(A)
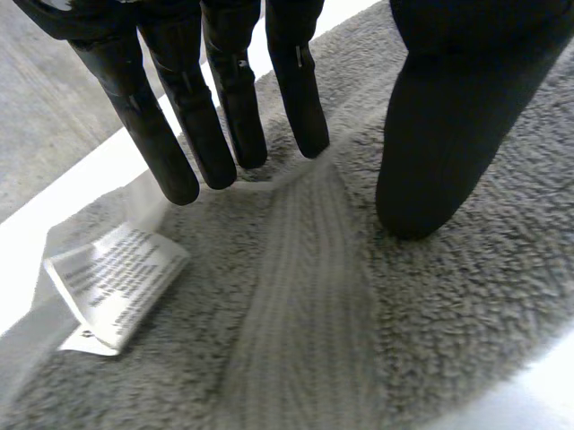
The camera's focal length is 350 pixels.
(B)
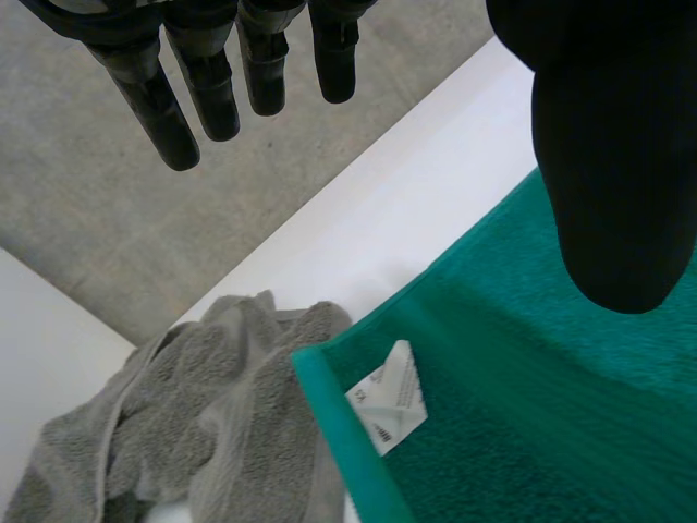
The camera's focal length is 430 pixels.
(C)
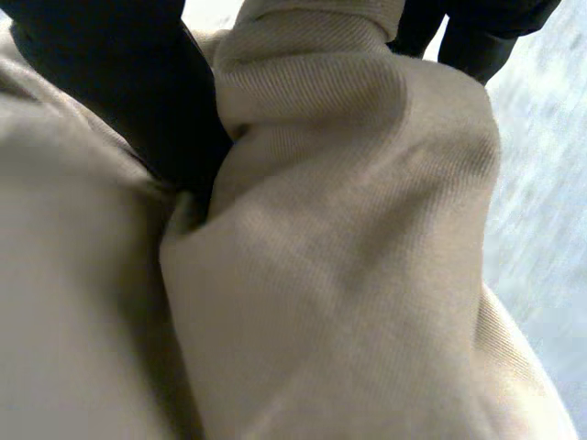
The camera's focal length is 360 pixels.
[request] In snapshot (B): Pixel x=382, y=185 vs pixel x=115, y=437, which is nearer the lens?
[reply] Pixel x=115, y=437.
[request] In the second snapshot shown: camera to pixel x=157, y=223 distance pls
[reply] Approximately 612 millimeters.
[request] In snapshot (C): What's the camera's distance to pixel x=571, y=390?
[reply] Approximately 442 millimeters.
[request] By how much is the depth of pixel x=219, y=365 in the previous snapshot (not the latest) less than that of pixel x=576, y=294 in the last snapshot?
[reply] 177 millimeters.
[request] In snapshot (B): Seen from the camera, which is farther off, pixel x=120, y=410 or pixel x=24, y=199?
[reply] Pixel x=24, y=199.
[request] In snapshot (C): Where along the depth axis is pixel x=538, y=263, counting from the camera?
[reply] Approximately 485 millimeters.
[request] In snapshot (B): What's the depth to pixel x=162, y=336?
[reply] Approximately 340 millimeters.
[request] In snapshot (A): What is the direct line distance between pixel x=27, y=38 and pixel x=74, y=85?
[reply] Approximately 70 millimeters.
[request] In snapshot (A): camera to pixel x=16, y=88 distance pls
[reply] Approximately 443 millimeters.
